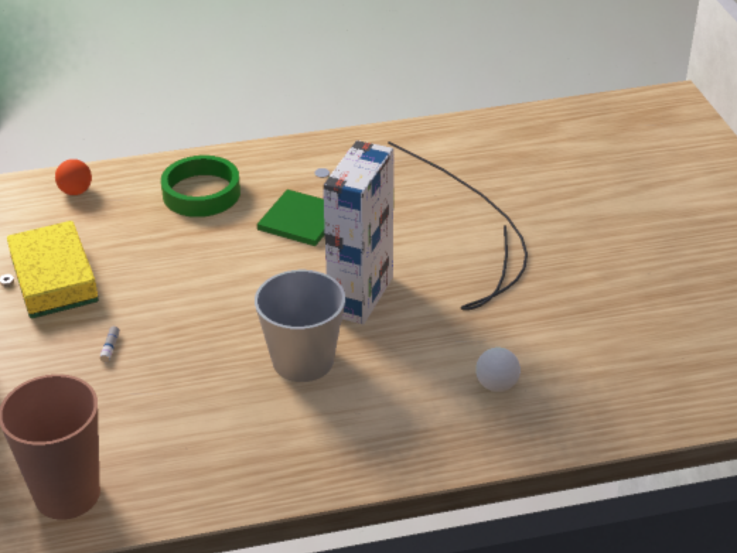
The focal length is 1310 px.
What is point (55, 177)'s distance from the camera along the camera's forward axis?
1510mm

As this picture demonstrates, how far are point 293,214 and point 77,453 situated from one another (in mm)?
471

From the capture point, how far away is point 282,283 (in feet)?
4.232

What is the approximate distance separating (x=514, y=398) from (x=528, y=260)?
0.213m

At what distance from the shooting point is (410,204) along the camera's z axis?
1.511 meters

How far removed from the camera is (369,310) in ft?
4.454

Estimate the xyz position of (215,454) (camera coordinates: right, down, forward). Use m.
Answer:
(-0.142, 0.165, 1.213)

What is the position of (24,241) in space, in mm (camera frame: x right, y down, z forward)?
(-374, -38, 1413)

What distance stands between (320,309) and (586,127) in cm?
50.5

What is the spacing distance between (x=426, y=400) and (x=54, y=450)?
0.367 m

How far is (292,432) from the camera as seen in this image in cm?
123.4

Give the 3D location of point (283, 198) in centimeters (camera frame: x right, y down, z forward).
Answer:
(-9.8, -9.0, 150.7)

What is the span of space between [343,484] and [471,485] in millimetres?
116

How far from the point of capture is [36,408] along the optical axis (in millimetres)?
1147

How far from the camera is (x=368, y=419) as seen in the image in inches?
49.09

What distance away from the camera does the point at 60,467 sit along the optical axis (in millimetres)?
1100

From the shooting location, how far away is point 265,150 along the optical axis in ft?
5.246
